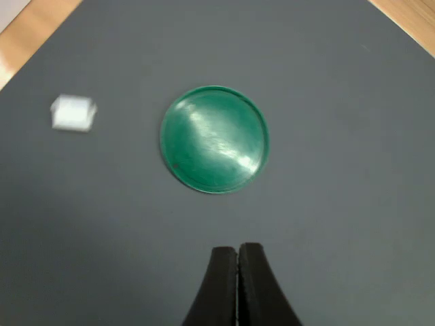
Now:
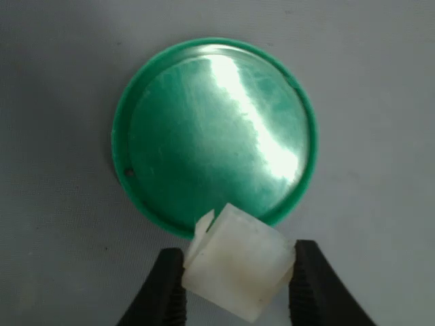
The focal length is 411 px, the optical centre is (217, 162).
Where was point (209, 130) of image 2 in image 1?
[210, 132]
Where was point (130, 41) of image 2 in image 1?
[160, 100]
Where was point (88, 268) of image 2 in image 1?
[164, 227]
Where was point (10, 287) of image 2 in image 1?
[123, 250]
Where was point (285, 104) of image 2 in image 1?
[245, 110]
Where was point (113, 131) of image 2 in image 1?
[161, 144]
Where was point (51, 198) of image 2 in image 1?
[136, 191]
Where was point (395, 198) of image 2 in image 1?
[319, 145]
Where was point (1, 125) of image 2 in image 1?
[103, 158]
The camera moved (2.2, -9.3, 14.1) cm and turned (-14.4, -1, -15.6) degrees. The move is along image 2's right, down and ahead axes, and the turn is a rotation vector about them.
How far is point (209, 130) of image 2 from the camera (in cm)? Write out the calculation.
In image 1: (210, 132)
Lens distortion: small
With the camera's turn undone = (210, 132) rotated by (14.4, 1, 15.6) degrees = (240, 25)
Shift in y = 25 - 130 = -105 px
Pixels from centre = 25 - 162 = -137 px
Depth = (focal length * move down - pixels from centre * move ahead) / shift = (411 * (-9.3) - (-137) * 14.1) / (-105) = (-3822.3 - (-1931.7)) / (-105) = -1890.6 / (-105) = 18.0 cm
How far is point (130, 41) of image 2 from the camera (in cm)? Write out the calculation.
In image 1: (160, 100)
Lens distortion: small
With the camera's turn undone = (160, 100) rotated by (14.4, 1, 15.6) degrees = (198, -24)
Shift in x = 198 - 130 = 68 px
Pixels from centre = 198 - 217 = -19 px
Depth = (focal length * move right - pixels from centre * move ahead) / shift = (411 * 2.2 - (-19) * 14.1) / 68 = (904.2 - (-267.9)) / 68 = 1172.1 / 68 = 17.2 cm
